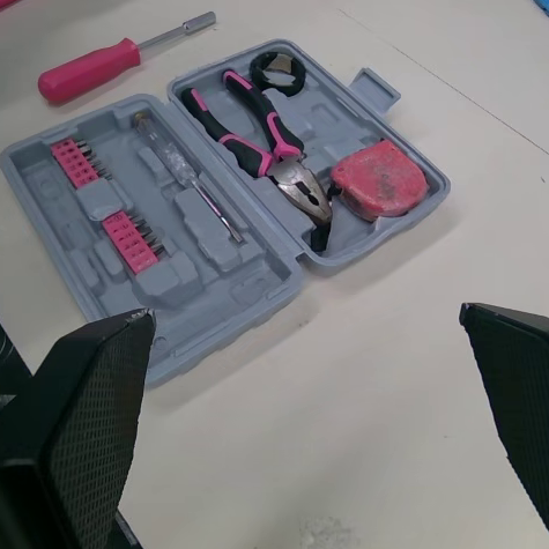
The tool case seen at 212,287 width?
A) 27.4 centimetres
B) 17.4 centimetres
A)
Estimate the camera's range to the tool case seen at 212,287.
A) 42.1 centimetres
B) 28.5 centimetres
B)
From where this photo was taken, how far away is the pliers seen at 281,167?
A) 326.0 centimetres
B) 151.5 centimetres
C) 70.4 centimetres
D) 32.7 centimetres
D)
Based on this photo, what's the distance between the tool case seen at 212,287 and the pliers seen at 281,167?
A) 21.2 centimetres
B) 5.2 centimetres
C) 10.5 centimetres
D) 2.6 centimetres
C)
